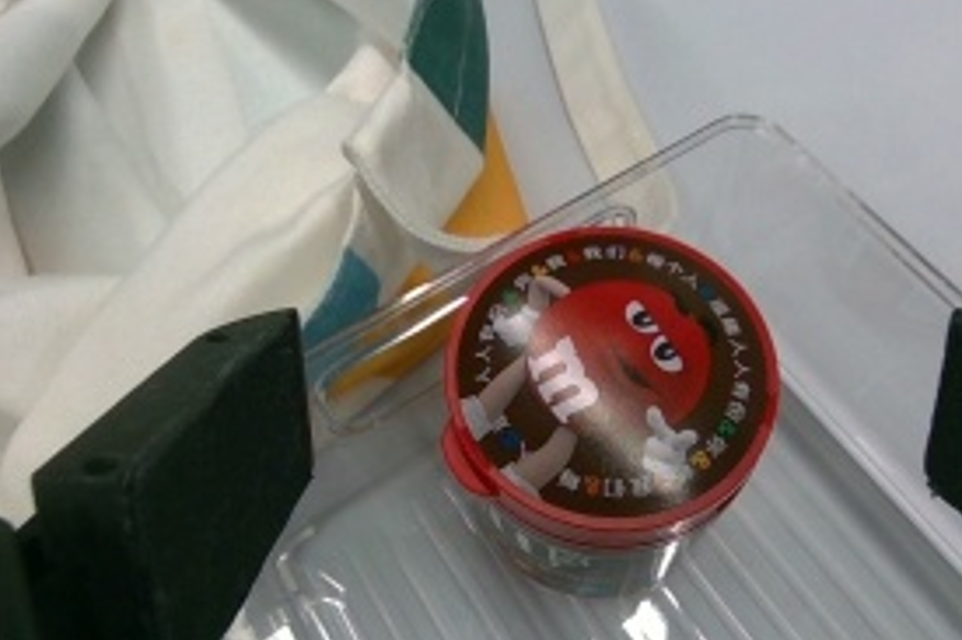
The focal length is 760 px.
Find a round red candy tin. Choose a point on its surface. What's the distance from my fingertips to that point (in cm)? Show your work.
Where the fingertips would meet: pixel (614, 355), depth ≈ 11.2 cm
Round red candy tin: pixel (610, 375), depth ≈ 14.4 cm
Ahead = object depth - fingertip depth = 14.4 - 11.2 = 3.2 cm
Right of the fingertips ≈ 0.2 cm
Down from the fingertips ≈ 0.6 cm
Straight-line distance = sqrt(ahead^2 + right^2 + down^2) = sqrt(3.2^2 + 0.2^2 + 0.6^2) = 3.3 cm
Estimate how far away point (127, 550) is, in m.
0.061
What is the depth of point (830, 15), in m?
0.310
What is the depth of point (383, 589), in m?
0.196
